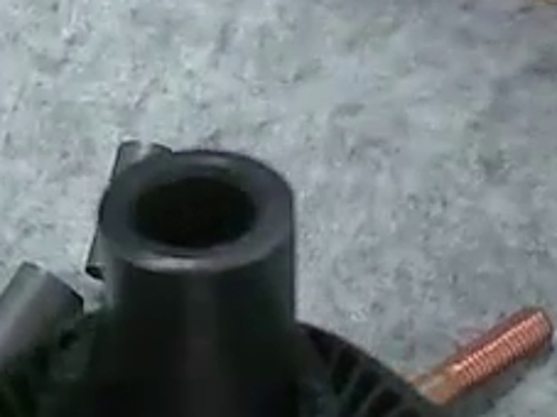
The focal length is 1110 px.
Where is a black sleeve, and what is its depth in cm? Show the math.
Location: (199, 307)
Endpoints: (108, 330), (297, 325)
Size in pixels = sqrt((297 - 108)^2 + (330 - 325)^2) = 189 px
Real size ≈ 2.0 cm
Distance = focal length * real size / size in pixels = 1110 * 2.0 / 189 = 11.7 cm
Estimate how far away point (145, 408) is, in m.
0.121
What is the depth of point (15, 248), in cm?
28.4
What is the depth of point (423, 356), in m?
0.259
